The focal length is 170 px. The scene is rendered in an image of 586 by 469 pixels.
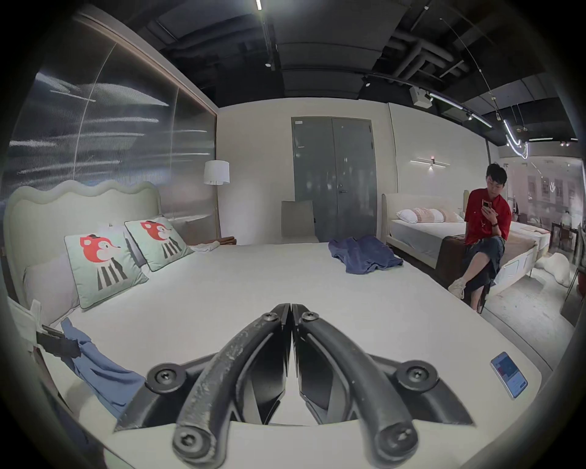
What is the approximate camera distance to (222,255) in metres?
1.116

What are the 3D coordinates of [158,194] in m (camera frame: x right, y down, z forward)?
(-1.335, -0.395, 1.356)

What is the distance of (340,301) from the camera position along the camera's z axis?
0.544m

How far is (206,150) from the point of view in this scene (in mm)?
2440

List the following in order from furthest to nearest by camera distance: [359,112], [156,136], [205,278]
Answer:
[359,112] > [156,136] > [205,278]

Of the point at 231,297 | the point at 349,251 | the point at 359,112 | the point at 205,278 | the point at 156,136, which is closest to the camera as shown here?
the point at 231,297

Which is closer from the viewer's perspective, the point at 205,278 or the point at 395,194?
the point at 205,278

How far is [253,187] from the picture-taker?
2.809m

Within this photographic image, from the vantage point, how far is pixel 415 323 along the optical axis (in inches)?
14.67

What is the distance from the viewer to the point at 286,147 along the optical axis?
8.833 feet

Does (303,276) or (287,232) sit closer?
(303,276)

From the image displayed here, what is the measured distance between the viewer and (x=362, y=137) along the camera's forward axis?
2613 millimetres

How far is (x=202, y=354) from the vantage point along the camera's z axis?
0.316m

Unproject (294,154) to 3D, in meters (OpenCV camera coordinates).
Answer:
(0.026, -1.336, 2.712)

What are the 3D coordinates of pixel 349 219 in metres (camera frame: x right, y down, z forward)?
(0.984, -0.257, 2.913)

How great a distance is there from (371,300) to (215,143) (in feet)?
10.922

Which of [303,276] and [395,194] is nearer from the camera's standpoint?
[303,276]

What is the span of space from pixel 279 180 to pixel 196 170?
1.340 m

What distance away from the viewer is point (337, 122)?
257.7 centimetres

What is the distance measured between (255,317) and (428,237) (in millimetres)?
2027

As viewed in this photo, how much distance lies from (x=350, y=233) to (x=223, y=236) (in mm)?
2261

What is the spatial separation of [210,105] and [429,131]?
14.050 ft

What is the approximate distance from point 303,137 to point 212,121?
168.9 cm
